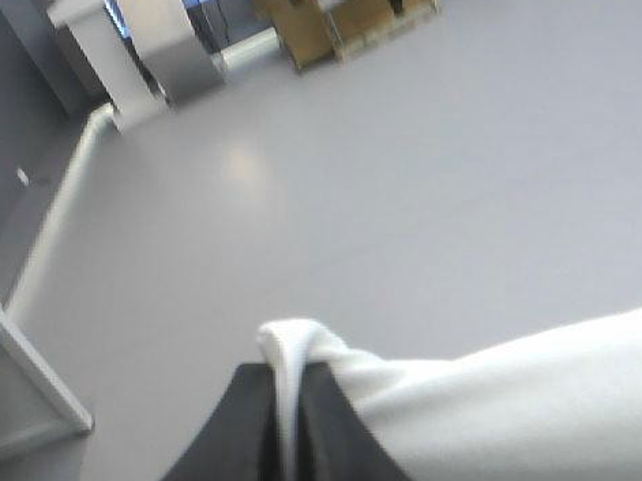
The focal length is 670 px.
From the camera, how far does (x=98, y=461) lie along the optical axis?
2196 mm

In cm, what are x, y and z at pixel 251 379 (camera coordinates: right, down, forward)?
(-1.1, 2.2, 10.7)

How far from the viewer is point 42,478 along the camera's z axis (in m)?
2.236

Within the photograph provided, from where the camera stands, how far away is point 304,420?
0.095m

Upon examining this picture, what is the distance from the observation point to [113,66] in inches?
233.77

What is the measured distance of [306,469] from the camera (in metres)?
0.092

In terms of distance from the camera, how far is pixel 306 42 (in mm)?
5354

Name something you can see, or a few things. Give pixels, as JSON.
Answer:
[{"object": "T-shirt", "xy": [535, 428]}]

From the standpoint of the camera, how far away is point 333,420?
0.094 m

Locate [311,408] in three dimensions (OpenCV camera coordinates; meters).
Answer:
(-0.001, 0.024, 0.097)

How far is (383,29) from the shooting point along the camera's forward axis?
5.135m
